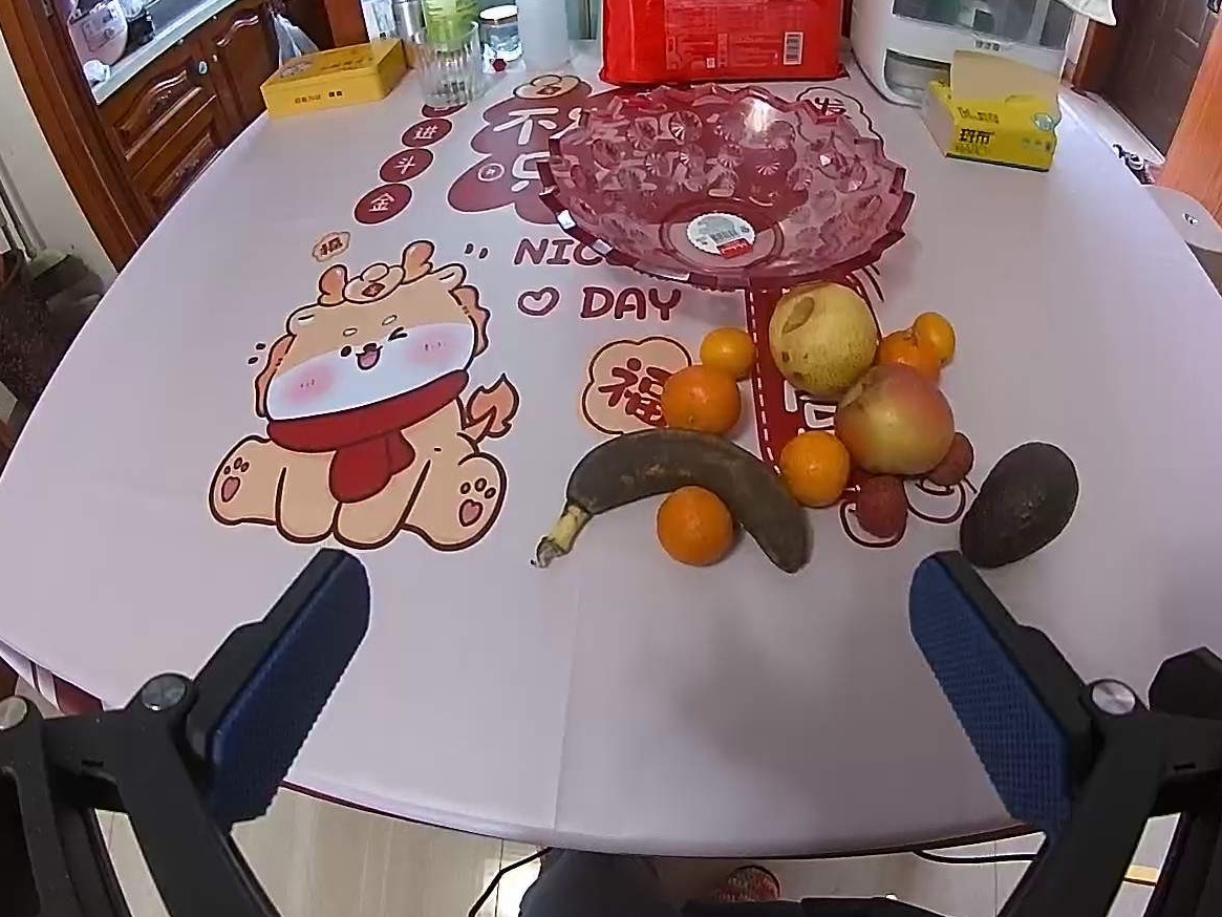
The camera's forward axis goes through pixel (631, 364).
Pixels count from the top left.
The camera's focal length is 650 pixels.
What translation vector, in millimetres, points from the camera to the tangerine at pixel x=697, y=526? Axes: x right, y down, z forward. (33, 76, 315)
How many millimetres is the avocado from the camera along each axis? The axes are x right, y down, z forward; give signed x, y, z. (214, 66, 296)
